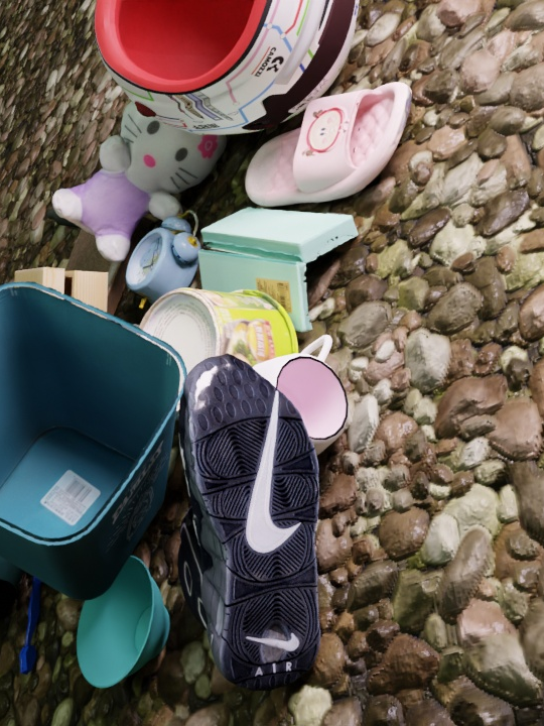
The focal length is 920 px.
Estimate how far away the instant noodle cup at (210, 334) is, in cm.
85.8
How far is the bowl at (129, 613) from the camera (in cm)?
86.8
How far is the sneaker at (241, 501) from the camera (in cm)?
74.2
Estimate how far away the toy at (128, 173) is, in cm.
113.0
